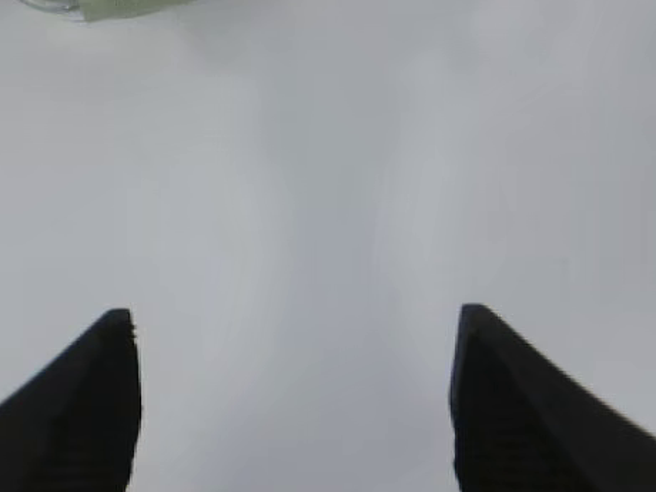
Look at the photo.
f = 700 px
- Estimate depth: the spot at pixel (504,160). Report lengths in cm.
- The z-distance from the camera to the spot at pixel (504,160) is 35.3 centimeters.
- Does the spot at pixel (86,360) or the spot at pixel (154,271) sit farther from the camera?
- Given the spot at pixel (86,360) and the spot at pixel (154,271), the farther one from the lens is the spot at pixel (154,271).
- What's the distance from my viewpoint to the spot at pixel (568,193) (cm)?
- From where the picture was taken, the spot at pixel (568,193) is about 35.5 centimeters away.
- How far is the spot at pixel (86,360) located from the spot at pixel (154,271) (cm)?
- The distance separating the spot at pixel (86,360) and the spot at pixel (154,271) is roughly 23.3 centimeters.
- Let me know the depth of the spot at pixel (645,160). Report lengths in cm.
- Along the camera's viewing axis, the spot at pixel (645,160) is 36.2 centimeters out.
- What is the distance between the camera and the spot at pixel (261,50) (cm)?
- The spot at pixel (261,50) appears at a camera distance of 34.2 centimeters.
